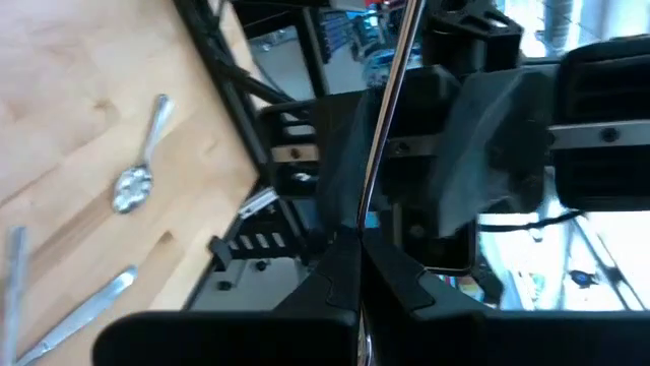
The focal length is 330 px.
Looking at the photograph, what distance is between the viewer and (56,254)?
1.007 feet

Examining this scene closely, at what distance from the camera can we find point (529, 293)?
3.638 m

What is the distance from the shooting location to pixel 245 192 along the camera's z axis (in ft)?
2.058

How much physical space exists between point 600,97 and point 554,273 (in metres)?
4.225

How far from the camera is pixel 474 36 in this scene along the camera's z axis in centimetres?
21.5

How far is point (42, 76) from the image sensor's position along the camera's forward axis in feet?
1.031

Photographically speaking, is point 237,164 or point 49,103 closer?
point 49,103

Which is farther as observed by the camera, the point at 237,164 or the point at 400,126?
the point at 237,164

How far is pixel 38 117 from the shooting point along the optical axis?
307 mm

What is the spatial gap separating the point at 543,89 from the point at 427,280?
0.103 meters

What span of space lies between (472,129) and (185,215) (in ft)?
1.455

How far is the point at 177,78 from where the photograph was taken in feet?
1.602

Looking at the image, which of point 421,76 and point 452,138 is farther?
point 421,76

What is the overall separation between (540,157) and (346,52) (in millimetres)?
1197

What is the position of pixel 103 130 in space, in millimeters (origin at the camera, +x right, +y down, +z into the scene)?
(-253, -63, 367)

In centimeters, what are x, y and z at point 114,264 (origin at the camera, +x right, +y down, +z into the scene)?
(-23.5, 8.6, 36.0)

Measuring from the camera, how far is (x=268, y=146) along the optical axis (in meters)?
0.197
